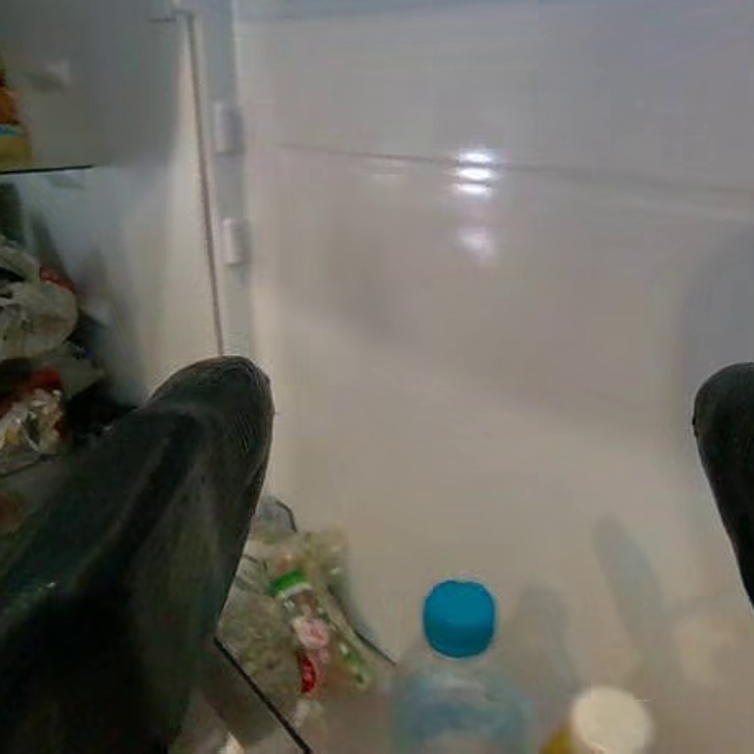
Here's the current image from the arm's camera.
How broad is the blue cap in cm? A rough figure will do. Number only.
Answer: 3
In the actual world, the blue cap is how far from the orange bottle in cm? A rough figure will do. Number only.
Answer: 6
